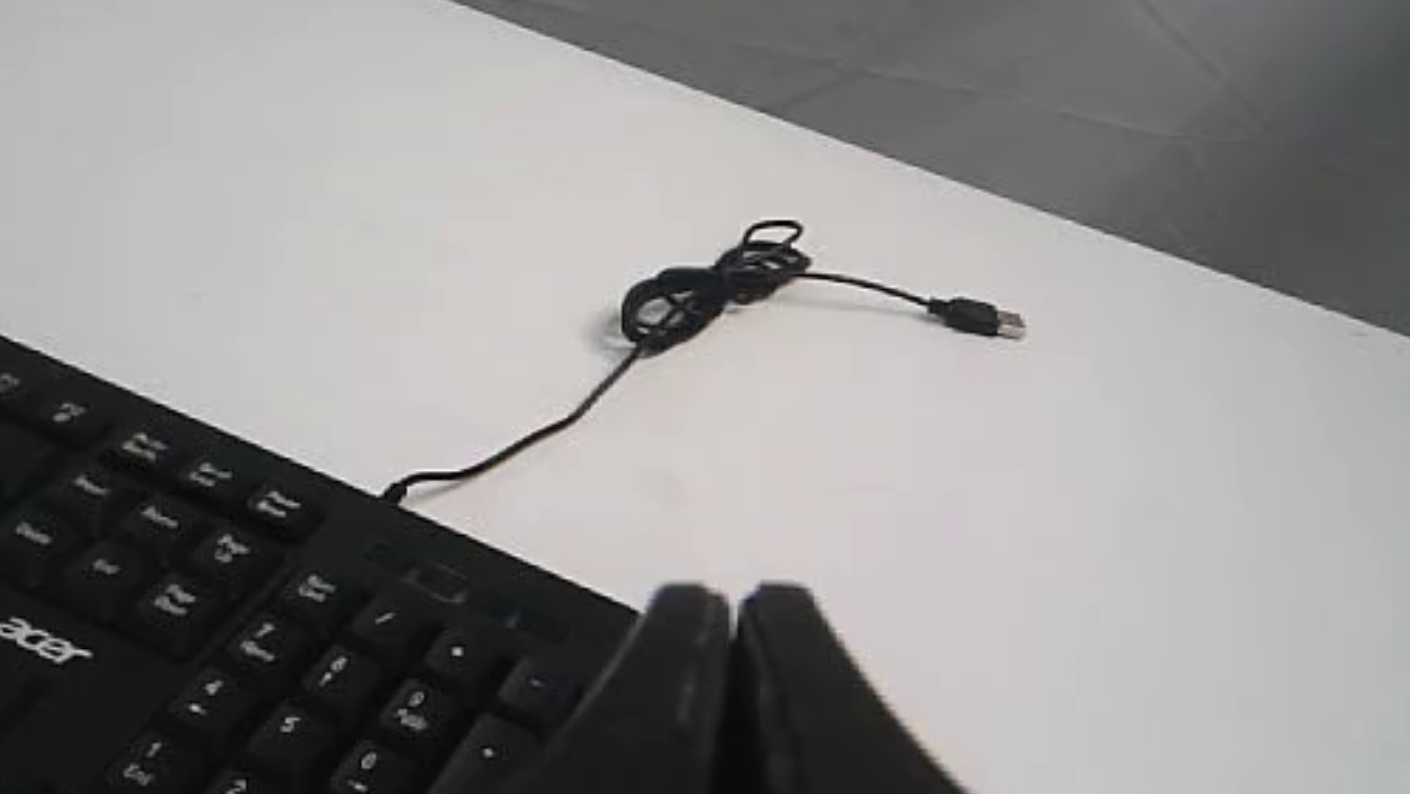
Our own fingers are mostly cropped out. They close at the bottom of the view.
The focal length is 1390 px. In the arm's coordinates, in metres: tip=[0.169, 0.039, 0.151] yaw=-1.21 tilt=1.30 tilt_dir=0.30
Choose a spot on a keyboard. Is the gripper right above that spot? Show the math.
Keyboard: pixel (120, 654)
Where the gripper would land: below the picture
Offset right in the picture: about -0.093 m
Offset up in the picture: about 0.129 m
Picture right, in the arm's axes = (cos(yaw), sin(yaw)) = (cos(-1.21), sin(-1.21)) = (0.353, -0.936)
Picture up, in the arm's axes = (-sin(yaw), cos(yaw)) = (0.936, 0.353)
Move = offset right * picture right + offset up * picture up = -0.093 * (0.353, -0.936) + 0.129 * (0.936, 0.353) = (0.088, 0.133) m
Goal = tip + move = (0.169, 0.039) + (0.088, 0.133) = (0.257, 0.172) m
Distance to move = sqrt(0.088^2 + 0.133^2) = 0.159 m
Lined up (within 0.02 m)? 0.159 >= 0.02, so no
